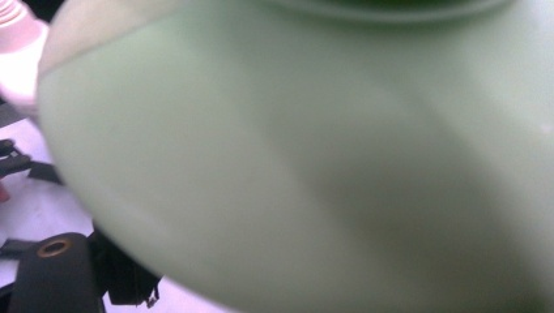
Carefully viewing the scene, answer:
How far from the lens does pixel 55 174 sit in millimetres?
316

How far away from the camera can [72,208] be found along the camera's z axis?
0.310 meters
